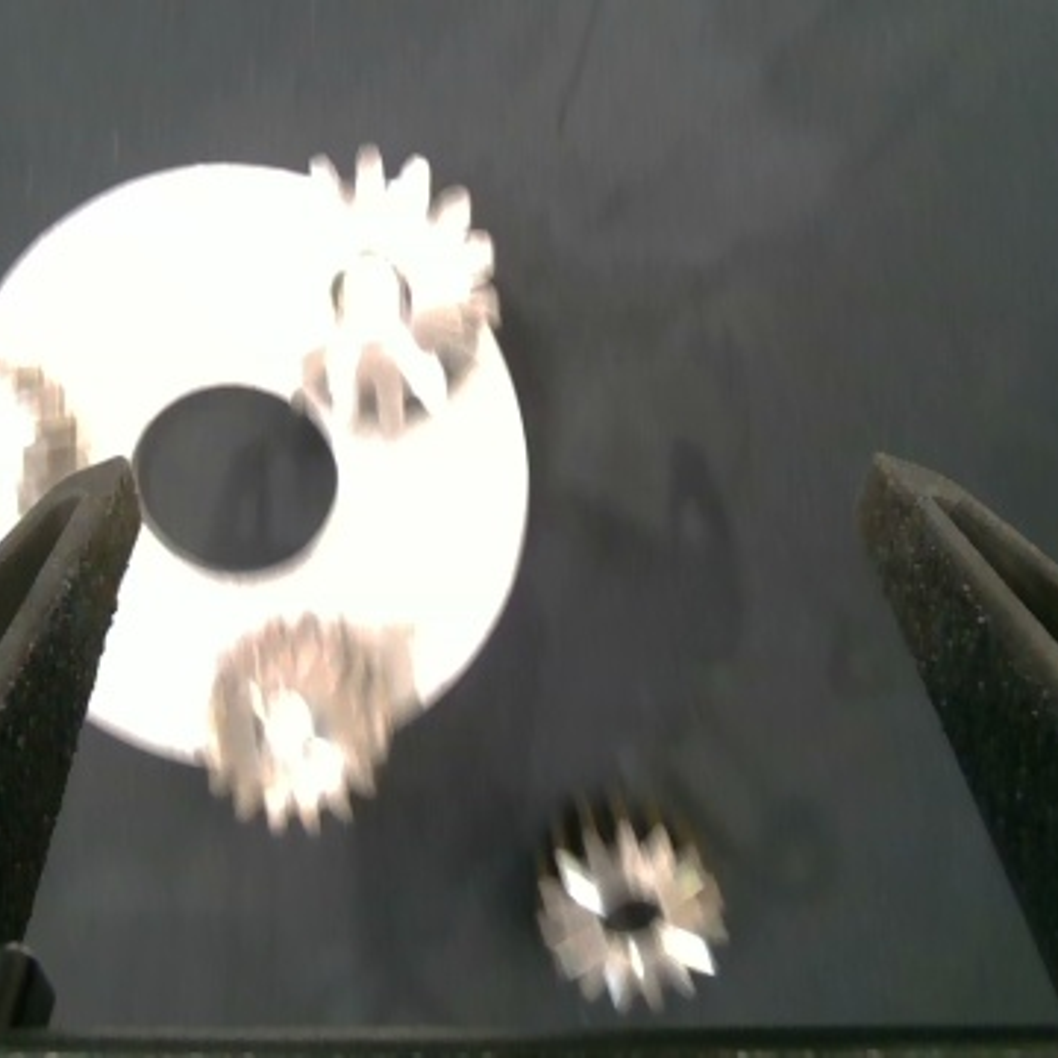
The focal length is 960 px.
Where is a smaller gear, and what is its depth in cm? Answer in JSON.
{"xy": [627, 886], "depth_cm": 21.9}
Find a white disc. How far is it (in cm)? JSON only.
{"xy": [166, 298], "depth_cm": 21.9}
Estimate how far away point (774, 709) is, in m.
0.232
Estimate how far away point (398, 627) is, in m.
0.227
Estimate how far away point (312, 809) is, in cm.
21.4
